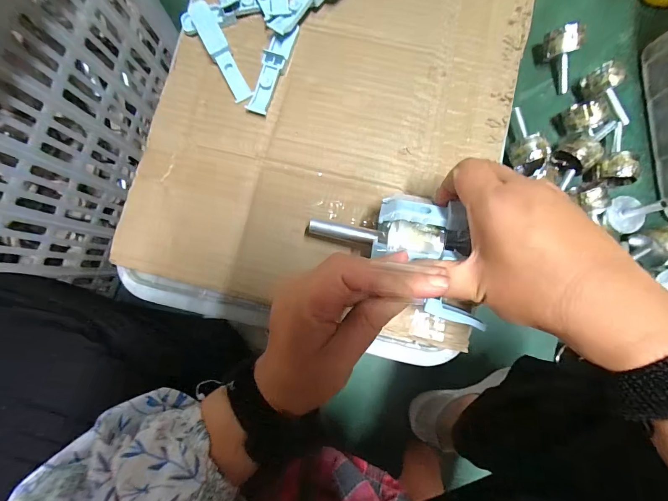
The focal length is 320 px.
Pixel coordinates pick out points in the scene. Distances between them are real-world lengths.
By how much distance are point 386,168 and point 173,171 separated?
203 mm

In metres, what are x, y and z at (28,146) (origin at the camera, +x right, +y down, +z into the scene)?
(-0.325, -0.110, 0.343)

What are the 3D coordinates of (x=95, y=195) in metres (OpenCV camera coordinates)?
(-0.342, -0.079, 0.463)

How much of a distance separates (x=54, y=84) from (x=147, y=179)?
175mm

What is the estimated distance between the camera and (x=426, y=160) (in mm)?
306

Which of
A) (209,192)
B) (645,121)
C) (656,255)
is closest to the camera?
(209,192)

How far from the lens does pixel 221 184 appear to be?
0.31 m

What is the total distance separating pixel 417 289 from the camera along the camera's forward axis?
0.588 feet

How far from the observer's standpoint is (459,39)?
1.034 ft

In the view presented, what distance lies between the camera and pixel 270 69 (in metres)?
0.30

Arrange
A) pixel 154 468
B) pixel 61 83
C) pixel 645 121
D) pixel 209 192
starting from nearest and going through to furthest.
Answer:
pixel 154 468 → pixel 209 192 → pixel 61 83 → pixel 645 121

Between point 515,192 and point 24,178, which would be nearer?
point 515,192

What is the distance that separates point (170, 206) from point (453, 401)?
461mm

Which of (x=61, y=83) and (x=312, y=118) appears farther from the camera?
(x=61, y=83)

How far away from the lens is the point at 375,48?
314 mm

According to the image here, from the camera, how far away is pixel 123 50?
425 mm

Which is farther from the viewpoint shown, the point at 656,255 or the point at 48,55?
the point at 656,255

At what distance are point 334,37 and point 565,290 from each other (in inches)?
11.85

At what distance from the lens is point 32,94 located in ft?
1.09

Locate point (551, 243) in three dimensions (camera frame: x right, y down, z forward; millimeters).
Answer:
(108, -4, 160)

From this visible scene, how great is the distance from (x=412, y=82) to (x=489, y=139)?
0.09 metres

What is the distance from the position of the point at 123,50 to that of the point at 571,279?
54.8 cm

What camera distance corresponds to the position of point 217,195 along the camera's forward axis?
0.31 meters
